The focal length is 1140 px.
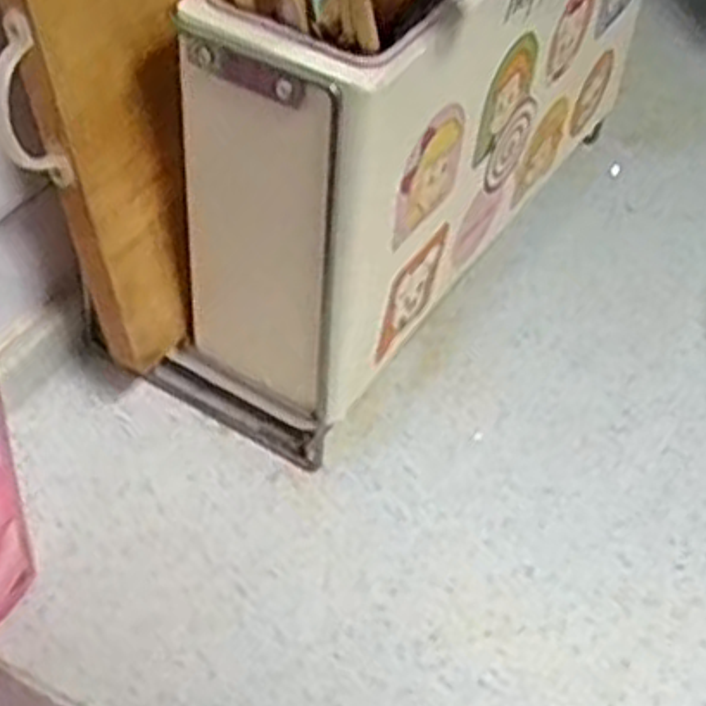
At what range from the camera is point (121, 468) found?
0.581 meters

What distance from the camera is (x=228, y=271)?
52.7cm

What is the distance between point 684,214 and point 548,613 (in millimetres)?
325

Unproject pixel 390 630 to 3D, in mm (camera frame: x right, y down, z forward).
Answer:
(18, 129, 534)

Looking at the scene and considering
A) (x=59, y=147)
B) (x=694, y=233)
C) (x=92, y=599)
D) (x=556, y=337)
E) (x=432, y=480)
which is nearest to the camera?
(x=59, y=147)

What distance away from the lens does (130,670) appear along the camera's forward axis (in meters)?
0.507

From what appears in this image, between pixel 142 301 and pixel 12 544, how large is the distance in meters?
0.128

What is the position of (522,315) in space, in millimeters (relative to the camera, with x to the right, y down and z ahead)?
(101, -23, 681)

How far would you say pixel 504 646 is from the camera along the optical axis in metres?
0.534

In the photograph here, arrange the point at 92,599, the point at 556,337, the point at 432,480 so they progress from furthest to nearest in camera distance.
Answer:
the point at 556,337
the point at 432,480
the point at 92,599

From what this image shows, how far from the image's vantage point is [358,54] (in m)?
0.432

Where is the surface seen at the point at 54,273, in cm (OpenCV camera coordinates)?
(-15.7, -4.2, 59.3)

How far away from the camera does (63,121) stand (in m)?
0.469

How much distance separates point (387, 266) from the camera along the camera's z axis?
1.697 ft

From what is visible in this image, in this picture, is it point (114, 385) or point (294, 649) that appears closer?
point (294, 649)

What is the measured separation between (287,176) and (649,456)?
27.4 centimetres

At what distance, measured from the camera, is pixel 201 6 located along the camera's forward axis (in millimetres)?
439

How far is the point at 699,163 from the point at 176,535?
0.467 metres

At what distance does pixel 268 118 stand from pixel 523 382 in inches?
10.30

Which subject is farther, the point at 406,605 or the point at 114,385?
the point at 114,385

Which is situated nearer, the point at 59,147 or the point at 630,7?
the point at 59,147

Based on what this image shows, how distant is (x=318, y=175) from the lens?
450 millimetres

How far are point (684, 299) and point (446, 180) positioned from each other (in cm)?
24.3
